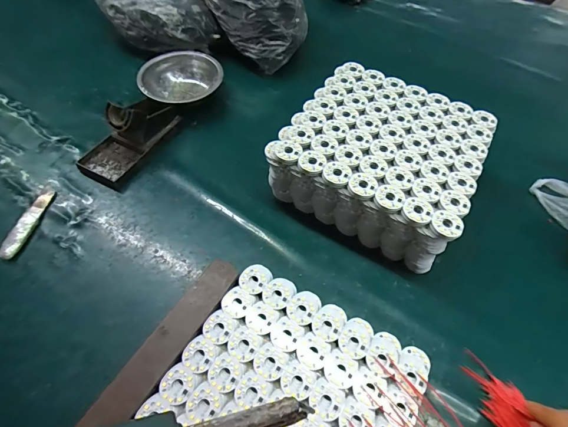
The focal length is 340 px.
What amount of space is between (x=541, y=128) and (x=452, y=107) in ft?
0.790

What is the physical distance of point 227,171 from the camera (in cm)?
49.8

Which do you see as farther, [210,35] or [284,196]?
[210,35]

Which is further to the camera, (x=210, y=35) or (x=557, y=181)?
(x=210, y=35)

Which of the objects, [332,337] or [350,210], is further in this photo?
[350,210]

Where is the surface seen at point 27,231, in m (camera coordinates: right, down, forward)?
(-0.296, 0.021, 0.390)

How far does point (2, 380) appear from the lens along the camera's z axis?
0.311m

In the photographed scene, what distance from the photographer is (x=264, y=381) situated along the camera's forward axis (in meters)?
0.316

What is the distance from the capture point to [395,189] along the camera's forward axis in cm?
36.0

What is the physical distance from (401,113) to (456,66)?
0.871 ft

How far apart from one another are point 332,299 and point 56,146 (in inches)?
16.87

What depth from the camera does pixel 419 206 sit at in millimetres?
349

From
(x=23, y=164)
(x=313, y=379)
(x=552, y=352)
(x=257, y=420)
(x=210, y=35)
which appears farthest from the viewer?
(x=210, y=35)

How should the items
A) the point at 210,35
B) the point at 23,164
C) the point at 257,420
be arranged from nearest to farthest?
the point at 257,420 → the point at 23,164 → the point at 210,35

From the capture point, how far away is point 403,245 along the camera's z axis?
14.96 inches

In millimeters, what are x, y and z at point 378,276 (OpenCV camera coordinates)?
(111, 74, 396)

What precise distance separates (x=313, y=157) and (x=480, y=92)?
0.401m

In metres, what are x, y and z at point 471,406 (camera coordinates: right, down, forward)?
(0.182, 0.186, 0.326)

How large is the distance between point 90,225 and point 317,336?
0.298 meters

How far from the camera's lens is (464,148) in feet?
1.310

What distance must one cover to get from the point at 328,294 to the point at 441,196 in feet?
0.529

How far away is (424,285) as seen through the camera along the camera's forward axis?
1.290ft

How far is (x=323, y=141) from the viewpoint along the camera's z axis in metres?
0.392
